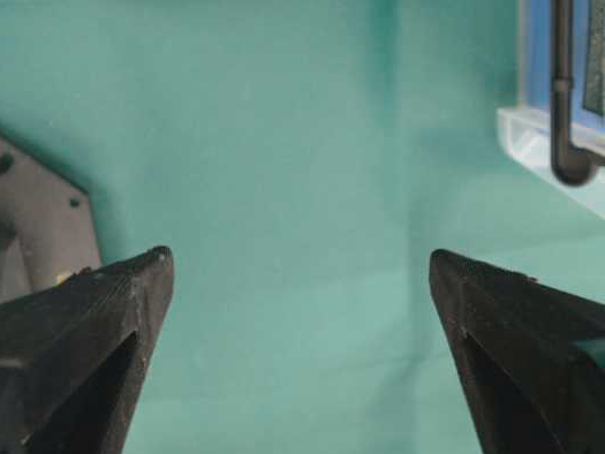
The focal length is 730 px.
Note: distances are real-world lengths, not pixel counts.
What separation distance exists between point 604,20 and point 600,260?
0.209 metres

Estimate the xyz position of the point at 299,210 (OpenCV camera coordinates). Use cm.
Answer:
(-0.2, -1.0, 43.0)

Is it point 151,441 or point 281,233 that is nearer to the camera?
point 281,233

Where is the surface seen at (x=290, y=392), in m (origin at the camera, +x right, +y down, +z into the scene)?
(-0.007, 0.106, 0.470)

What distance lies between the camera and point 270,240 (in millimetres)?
433

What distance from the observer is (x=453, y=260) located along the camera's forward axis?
5.99 inches

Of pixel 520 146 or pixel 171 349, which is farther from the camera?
pixel 171 349

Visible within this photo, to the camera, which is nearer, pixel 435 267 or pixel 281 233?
pixel 435 267

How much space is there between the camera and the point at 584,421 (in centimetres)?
9.7

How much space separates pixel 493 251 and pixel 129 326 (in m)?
0.359

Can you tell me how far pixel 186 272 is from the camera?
16.98 inches

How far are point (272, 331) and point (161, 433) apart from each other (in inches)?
3.88

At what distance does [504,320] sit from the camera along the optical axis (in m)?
0.123

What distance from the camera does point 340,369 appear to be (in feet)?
1.542

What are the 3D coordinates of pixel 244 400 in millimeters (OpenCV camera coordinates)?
(-37, 110, 466)

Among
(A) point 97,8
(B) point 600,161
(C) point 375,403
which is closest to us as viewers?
(B) point 600,161

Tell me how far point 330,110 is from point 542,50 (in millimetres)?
117

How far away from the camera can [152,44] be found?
0.386 metres

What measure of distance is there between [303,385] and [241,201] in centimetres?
13.1

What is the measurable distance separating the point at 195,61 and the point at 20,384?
1.054 ft

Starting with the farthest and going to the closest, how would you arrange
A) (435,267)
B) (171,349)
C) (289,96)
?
(171,349), (289,96), (435,267)

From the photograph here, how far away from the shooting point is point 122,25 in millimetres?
380

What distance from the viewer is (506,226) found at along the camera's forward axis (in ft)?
1.496
